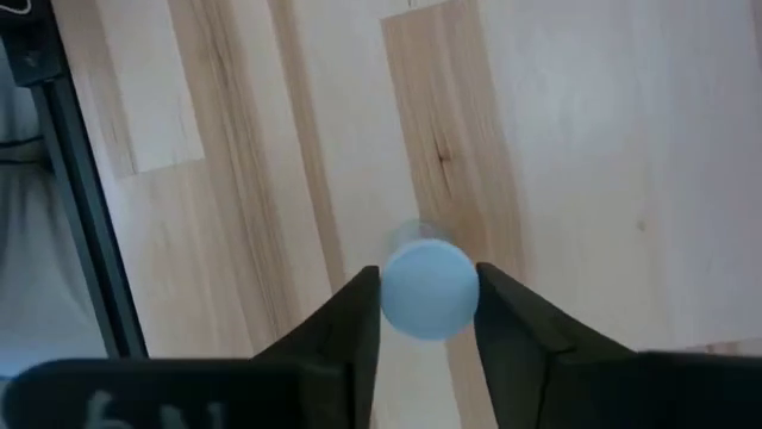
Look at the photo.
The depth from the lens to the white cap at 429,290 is 3.7 in.
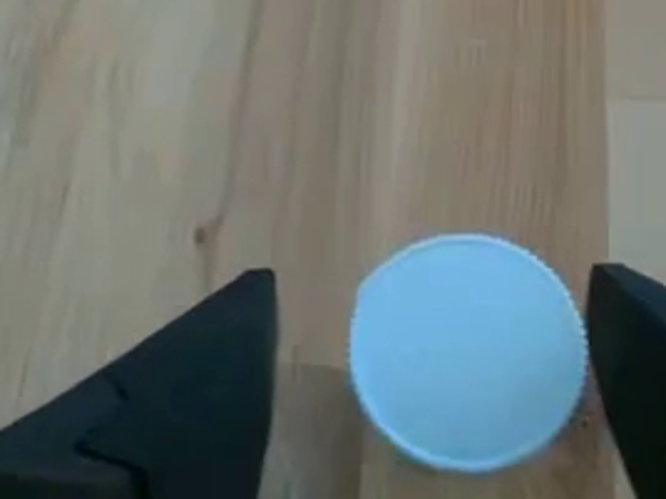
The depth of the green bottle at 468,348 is 3.5 in.
